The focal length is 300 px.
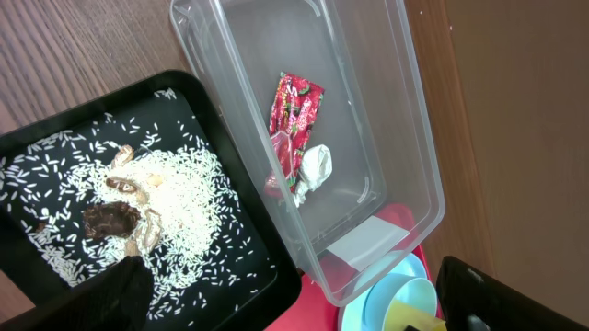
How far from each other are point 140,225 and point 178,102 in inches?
4.73

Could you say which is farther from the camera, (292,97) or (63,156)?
(292,97)

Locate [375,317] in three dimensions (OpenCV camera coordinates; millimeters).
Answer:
(110, 210, 412)

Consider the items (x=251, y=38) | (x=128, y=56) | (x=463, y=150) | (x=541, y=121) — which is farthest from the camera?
(x=463, y=150)

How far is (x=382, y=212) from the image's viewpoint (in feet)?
1.363

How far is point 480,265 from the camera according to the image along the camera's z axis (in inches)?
24.25

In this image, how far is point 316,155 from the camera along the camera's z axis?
0.332 metres

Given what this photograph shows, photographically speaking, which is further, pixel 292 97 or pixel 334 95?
pixel 334 95

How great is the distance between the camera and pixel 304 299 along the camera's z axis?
0.384 m

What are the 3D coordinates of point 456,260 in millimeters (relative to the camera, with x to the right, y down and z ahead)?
(47, 28, 87)

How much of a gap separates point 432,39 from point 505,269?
51.8 cm

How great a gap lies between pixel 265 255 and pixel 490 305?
30.0 cm

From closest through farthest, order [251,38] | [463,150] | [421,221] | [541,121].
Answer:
[251,38] < [421,221] < [541,121] < [463,150]

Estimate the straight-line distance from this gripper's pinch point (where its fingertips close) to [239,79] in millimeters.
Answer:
154

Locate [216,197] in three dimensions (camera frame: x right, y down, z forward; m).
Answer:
(-0.082, 0.032, 0.312)

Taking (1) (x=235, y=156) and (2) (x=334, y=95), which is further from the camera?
(2) (x=334, y=95)

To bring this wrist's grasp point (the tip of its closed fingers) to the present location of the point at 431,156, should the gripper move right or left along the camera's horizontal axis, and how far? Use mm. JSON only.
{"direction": "right", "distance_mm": 151}

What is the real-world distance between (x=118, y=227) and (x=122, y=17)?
0.185 metres

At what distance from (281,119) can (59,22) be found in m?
0.205

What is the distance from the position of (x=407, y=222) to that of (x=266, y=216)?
0.173 metres

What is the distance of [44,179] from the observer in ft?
0.785

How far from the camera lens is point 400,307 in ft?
1.312

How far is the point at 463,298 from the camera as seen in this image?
80mm

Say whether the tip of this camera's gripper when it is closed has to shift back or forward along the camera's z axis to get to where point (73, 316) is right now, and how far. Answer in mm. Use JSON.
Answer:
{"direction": "back", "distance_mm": 32}

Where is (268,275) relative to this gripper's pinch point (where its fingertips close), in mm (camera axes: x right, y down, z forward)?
(-31, 96, 259)

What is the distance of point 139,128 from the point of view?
269 mm

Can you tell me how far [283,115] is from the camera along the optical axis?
326mm
